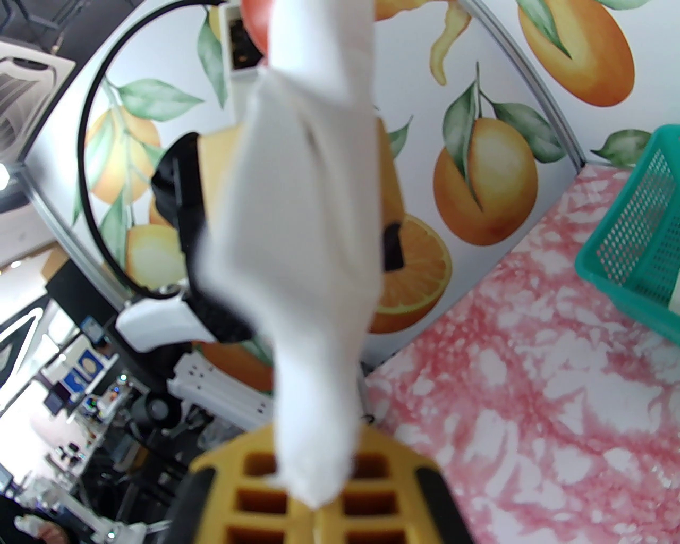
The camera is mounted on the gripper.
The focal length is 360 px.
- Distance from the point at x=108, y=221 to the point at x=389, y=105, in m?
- Roughly 0.635 m.
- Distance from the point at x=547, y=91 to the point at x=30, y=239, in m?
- Roughly 4.465 m.
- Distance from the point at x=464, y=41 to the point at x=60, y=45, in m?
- Roughly 2.605 m.
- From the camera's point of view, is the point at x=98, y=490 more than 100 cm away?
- yes
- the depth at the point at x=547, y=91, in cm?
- About 59.8 cm from the camera.
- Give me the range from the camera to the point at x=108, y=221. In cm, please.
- Looks like 66.7 cm.
